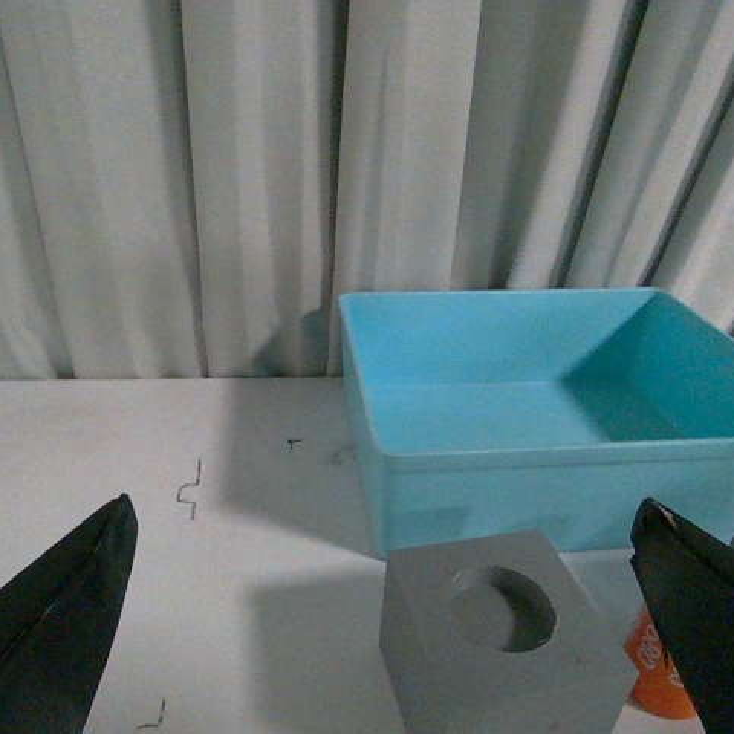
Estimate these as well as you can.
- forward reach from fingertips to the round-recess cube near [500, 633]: 11.6 centimetres
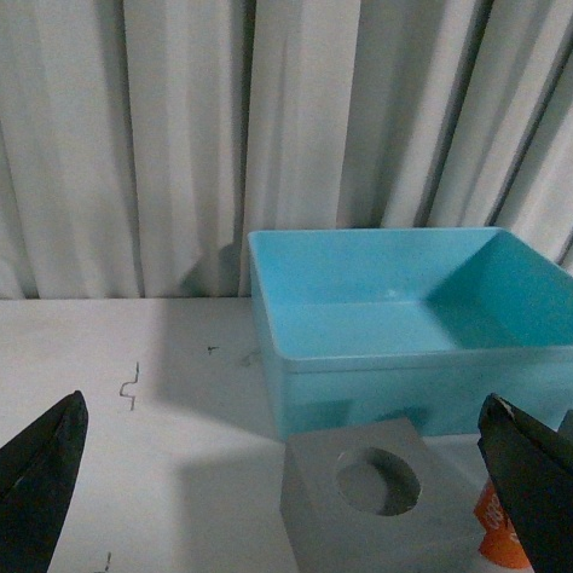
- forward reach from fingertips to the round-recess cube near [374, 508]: 11.1 centimetres
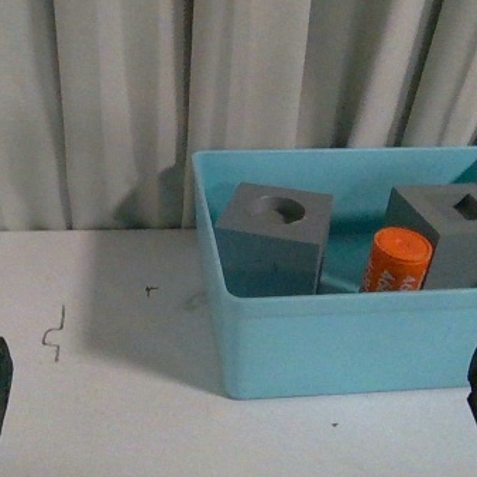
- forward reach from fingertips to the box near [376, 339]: 22.0 centimetres
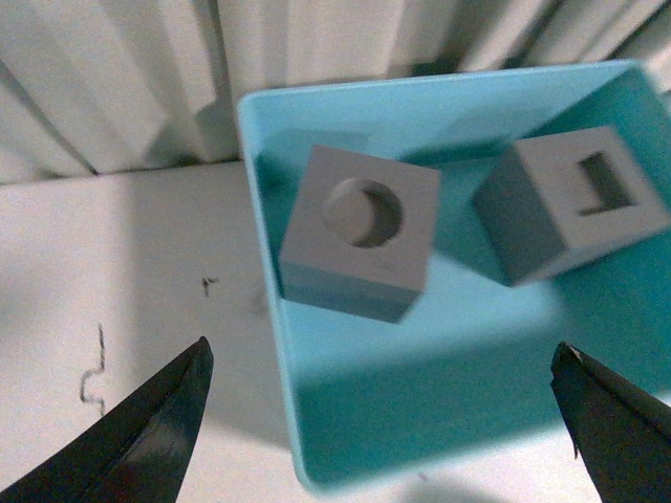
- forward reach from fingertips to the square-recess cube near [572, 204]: 18.6 centimetres
